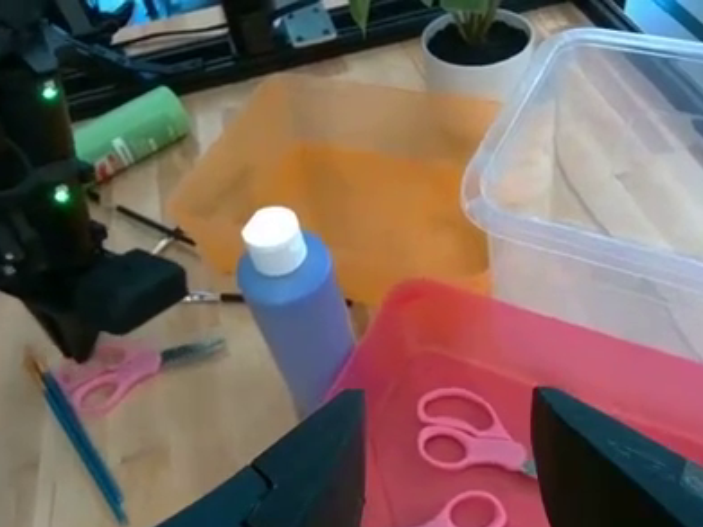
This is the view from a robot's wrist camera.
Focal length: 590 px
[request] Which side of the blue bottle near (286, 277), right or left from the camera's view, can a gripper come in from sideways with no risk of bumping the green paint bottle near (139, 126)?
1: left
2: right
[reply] 2
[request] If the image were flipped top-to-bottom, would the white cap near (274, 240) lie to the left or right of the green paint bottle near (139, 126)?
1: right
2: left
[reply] 1
